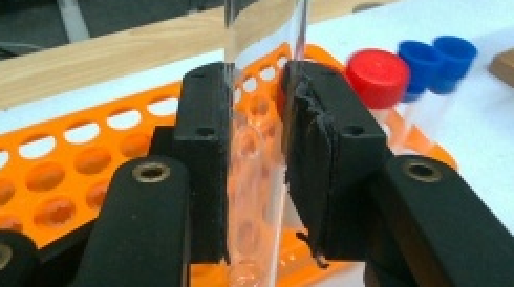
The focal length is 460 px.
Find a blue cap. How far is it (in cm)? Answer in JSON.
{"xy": [456, 49], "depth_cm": 17.5}
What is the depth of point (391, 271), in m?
0.071
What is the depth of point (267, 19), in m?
0.070
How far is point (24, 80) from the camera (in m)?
0.378
